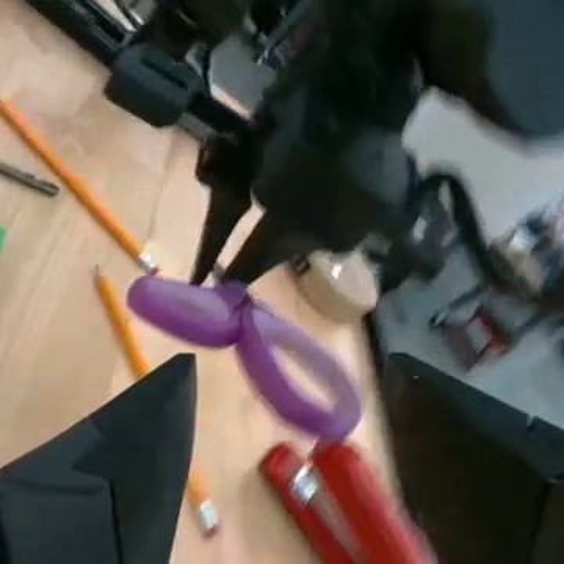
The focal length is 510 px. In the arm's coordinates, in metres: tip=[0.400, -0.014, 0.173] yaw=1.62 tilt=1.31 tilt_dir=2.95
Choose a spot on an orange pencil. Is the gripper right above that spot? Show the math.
Orange pencil: at (201, 503)
Going straight down, the gripper lands: left of the image
Offset right in the image ≈ 0.118 m
Offset up in the image ≈ 0.073 m
Image right, in the arm's axes = (cos(yaw), sin(yaw)) = (cos(1.62), sin(1.62)) = (-0.049, 0.999)
Image up, in the arm's axes = (-sin(yaw), cos(yaw)) = (-0.999, -0.049)
Move = offset right * image right + offset up * image up = 0.118 * (-0.049, 0.999) + 0.073 * (-0.999, -0.049) = (-0.079, 0.114) m
New position = tip + move = (0.400, -0.014) + (-0.079, 0.114) = (0.321, 0.100) m
Distance to move = sqrt((-0.079)^2 + 0.114^2) = 0.139 m
Lined up (within 0.02 m)? 0.139 >= 0.02, so no
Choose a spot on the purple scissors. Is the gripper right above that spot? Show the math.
Purple scissors: at (215, 318)
Going straight down, the gripper lands: left of the image
Offset right in the image ≈ 0.006 m
Offset up in the image ≈ 0.045 m
Image right, in the arm's axes = (cos(yaw), sin(yaw)) = (cos(1.62), sin(1.62)) = (-0.049, 0.999)
Image up, in the arm's axes = (-sin(yaw), cos(yaw)) = (-0.999, -0.049)
Move = offset right * image right + offset up * image up = 0.006 * (-0.049, 0.999) + 0.045 * (-0.999, -0.049) = (-0.045, 0.004) m
New position = tip + move = (0.400, -0.014) + (-0.045, 0.004) = (0.355, -0.010) m
Distance to move = sqrt((-0.045)^2 + 0.004^2) = 0.045 m
Lined up (within 0.02 m)? 0.045 >= 0.02, so no
